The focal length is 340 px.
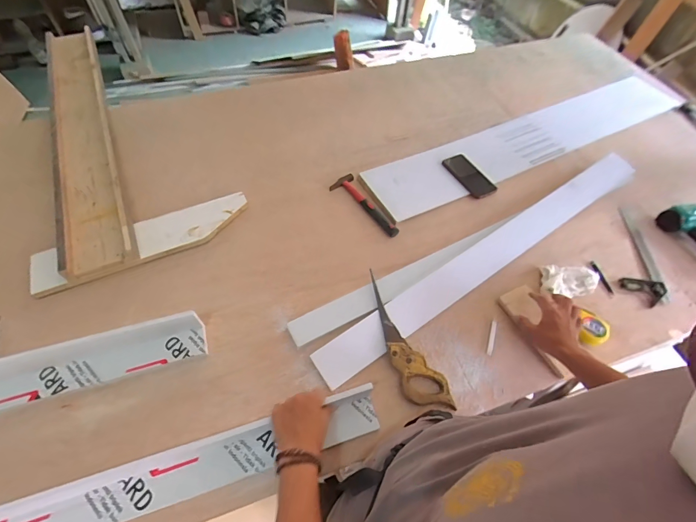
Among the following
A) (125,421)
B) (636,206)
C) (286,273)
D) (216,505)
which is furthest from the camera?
(636,206)

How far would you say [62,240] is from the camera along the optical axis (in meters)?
0.76

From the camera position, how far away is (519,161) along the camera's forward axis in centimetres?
104.2

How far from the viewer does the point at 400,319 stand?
0.73m

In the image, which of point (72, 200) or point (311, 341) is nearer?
point (311, 341)

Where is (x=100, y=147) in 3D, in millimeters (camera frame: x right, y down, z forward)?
(-745, -340, 988)

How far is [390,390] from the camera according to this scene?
2.166 feet

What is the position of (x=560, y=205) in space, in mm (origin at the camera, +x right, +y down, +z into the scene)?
(555, -142, 919)

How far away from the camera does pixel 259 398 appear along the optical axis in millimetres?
647

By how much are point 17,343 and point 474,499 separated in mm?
912

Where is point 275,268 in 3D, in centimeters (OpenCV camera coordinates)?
(-18.0, 2.0, 81.1)

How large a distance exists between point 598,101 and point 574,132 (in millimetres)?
175

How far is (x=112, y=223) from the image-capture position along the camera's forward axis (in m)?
0.83

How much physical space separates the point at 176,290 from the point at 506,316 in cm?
74.8

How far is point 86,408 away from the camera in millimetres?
601

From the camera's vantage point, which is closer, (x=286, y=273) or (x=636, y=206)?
(x=286, y=273)

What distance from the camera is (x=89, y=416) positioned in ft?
1.96

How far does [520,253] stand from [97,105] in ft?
4.46

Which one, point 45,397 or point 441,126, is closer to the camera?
point 45,397

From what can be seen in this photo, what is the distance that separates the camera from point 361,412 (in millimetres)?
620

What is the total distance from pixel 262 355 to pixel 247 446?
0.17m

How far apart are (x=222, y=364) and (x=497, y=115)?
3.816 feet

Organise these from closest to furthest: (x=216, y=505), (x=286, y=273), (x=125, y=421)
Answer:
1. (x=216, y=505)
2. (x=125, y=421)
3. (x=286, y=273)
